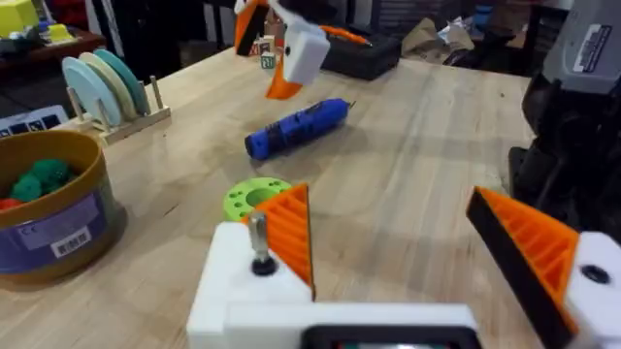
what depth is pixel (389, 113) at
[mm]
Depth: 656 mm.

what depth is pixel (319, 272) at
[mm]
Depth: 354 mm.

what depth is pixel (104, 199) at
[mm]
Depth: 349 mm.

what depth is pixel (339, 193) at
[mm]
Depth: 459 mm.

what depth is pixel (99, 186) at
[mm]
Depth: 335 mm.

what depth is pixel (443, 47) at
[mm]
Depth: 1555 mm.

